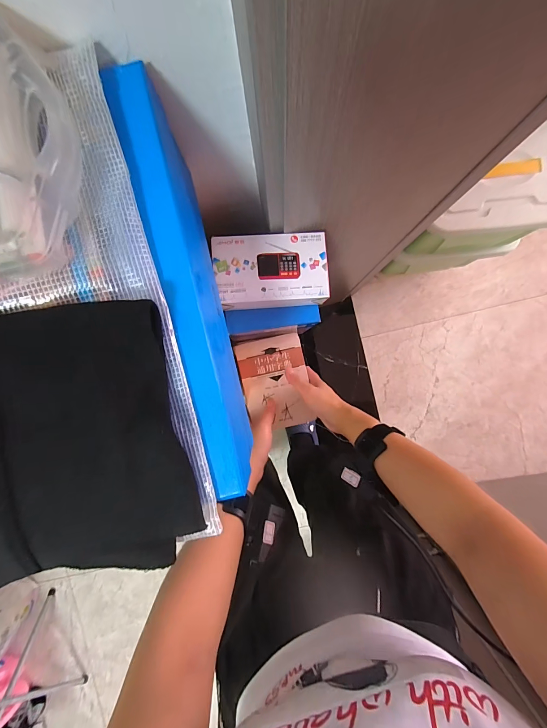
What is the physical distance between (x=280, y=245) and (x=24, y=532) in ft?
1.181

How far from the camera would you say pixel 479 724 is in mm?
163

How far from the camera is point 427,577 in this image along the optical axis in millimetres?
396

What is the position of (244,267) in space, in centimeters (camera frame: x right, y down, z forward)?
(-3.6, -12.0, 38.7)

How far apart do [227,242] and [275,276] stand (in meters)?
0.071

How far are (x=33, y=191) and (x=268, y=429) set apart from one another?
1.225 ft

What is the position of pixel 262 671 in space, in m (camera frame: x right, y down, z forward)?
(-0.011, 0.305, 0.310)

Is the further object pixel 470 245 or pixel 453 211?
pixel 470 245

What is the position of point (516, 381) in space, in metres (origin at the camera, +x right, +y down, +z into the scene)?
(0.922, 0.067, 1.189)

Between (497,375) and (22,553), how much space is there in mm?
1419

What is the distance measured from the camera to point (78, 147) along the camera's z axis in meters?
0.183

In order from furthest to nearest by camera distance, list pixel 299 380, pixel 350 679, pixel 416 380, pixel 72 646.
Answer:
pixel 72 646, pixel 416 380, pixel 299 380, pixel 350 679

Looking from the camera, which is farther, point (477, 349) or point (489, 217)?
point (477, 349)

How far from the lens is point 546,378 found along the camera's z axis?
3.868 ft

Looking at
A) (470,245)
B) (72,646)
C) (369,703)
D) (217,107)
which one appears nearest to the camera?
(369,703)

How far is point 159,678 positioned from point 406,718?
0.176 meters

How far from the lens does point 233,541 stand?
1.153ft

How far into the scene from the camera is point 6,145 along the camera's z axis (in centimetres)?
16.0

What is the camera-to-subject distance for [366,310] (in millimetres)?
1174

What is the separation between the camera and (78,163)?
18.3cm

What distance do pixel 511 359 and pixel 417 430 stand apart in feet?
1.477

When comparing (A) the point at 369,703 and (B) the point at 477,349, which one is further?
(B) the point at 477,349

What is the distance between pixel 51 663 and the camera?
1311 mm
